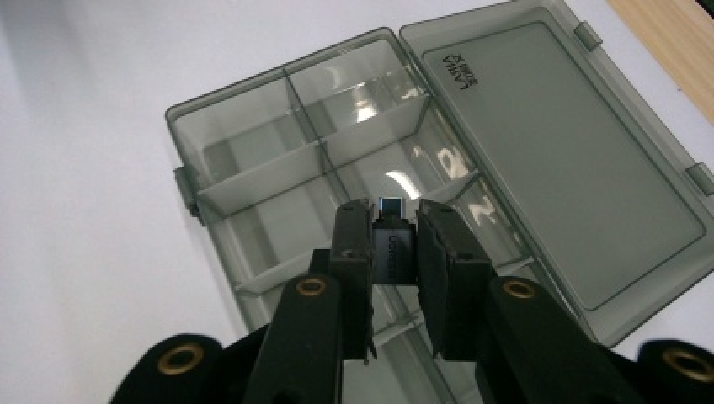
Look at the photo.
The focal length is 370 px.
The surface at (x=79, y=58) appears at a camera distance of 24.1 centimeters.
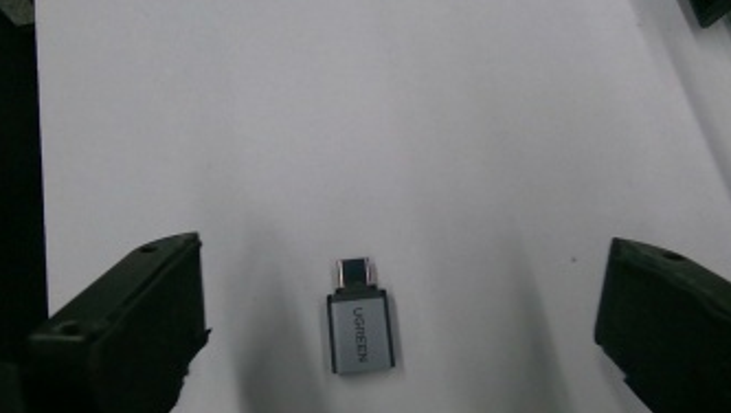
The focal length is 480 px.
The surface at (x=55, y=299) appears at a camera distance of 11.8 centimeters.
